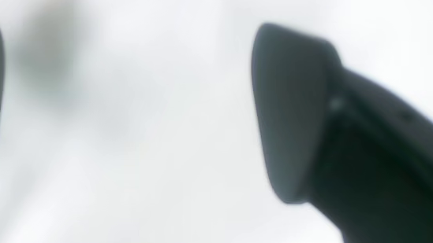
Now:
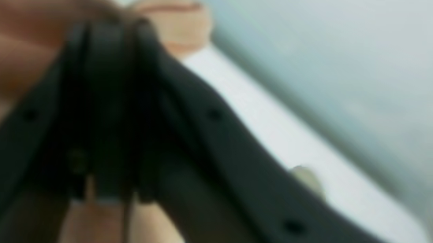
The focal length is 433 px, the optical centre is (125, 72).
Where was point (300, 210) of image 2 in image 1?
on the gripper
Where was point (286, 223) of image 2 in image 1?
on the gripper
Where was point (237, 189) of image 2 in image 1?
on the gripper
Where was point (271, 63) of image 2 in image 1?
out of view
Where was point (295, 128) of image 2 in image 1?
out of view
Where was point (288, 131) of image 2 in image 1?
out of view
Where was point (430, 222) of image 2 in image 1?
out of view
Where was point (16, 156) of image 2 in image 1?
on the gripper
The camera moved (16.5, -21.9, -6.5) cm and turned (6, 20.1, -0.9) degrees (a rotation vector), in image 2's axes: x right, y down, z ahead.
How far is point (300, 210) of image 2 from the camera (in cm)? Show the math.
Match in image 1: it moves with the camera, so can't triangulate
Depth ≈ 6.1 cm
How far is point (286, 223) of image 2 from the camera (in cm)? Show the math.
Match in image 1: it moves with the camera, so can't triangulate
Depth ≈ 5.9 cm
